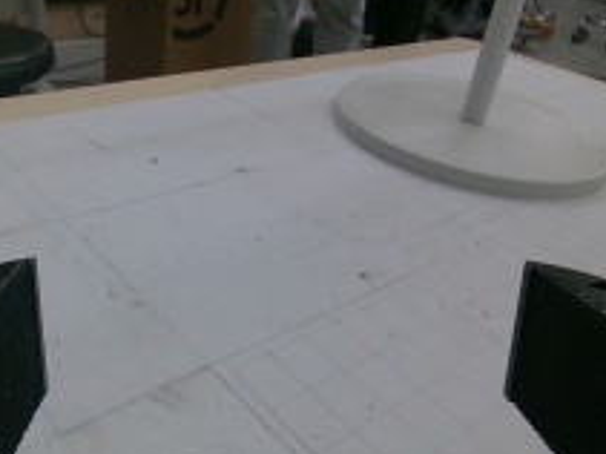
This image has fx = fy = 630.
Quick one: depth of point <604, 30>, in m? 4.284m
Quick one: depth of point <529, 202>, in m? 0.426m
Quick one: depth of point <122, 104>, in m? 0.457m
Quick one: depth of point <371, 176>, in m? 0.420m
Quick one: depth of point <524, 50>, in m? 3.538m
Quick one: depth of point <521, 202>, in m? 0.424m
